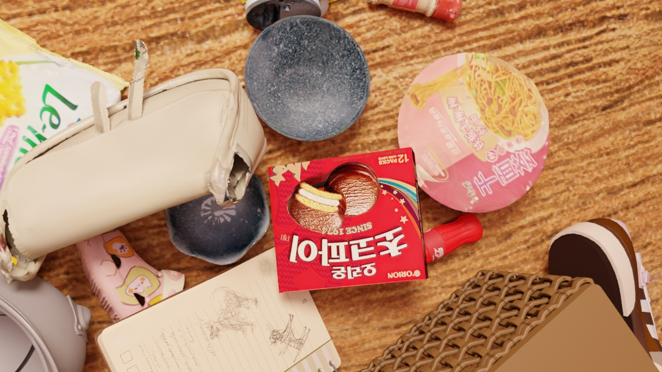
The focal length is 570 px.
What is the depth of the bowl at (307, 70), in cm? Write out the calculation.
Endpoints: (244, 78), (369, 78)
True size ≈ 14.1 cm
Apparent size = 369 − 244 = 125 px
Distance from the camera = focal length × true size / apparent size = 570 × 14.1 / 125 = 64.3 cm
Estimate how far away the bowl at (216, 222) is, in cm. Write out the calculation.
Endpoints: (172, 243), (268, 205)
True size ≈ 11.2 cm
Apparent size = √((268 − 172)² + (243 − 205)²) = 103 px
Distance from the camera = focal length × true size / apparent size = 570 × 11.2 / 103 = 62.0 cm
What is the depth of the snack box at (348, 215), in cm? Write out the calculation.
Endpoints: (272, 227), (420, 212)
True size ≈ 15.6 cm
Apparent size = √((420 − 272)² + (227 − 212)²) = 149 px
Distance from the camera = focal length × true size / apparent size = 570 × 15.6 / 149 = 59.7 cm
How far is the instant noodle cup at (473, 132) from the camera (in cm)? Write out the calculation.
Endpoints: (473, 52), (473, 213)
True size ≈ 18.6 cm
Apparent size = 213 − 52 = 161 px
Distance from the camera = focal length × true size / apparent size = 570 × 18.6 / 161 = 65.9 cm
